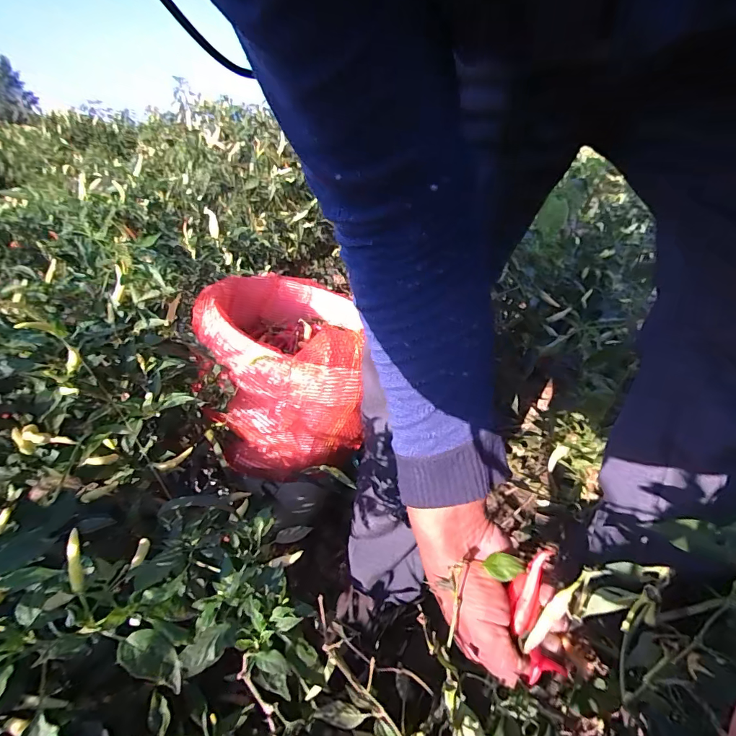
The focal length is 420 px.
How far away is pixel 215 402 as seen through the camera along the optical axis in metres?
0.555

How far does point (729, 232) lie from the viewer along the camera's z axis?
29.7 cm

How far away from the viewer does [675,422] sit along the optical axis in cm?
32.1

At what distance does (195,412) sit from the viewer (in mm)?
533

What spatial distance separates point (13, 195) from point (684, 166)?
996 mm

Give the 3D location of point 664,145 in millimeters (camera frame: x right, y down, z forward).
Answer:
(231, -173, 325)

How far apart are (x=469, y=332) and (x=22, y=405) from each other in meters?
0.526

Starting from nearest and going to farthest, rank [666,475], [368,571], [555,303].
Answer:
1. [666,475]
2. [368,571]
3. [555,303]

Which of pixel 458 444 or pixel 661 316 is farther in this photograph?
pixel 661 316

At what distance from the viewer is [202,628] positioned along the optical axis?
323mm

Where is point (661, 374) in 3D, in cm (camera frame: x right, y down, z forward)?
(23.8, 0.5, 33.9)

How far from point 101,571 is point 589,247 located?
3.281ft

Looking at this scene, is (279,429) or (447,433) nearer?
(447,433)

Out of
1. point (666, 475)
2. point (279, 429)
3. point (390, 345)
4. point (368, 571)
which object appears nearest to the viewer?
point (390, 345)

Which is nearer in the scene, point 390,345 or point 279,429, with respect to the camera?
point 390,345

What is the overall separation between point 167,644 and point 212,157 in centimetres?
111.0

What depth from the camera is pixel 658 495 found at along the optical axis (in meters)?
0.341

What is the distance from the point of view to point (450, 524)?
32.0cm

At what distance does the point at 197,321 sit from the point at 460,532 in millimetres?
462

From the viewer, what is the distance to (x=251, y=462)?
619 millimetres

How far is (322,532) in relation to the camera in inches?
30.33

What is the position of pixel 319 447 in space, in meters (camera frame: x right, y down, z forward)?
(-0.073, 0.118, 0.626)

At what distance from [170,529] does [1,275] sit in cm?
65.8
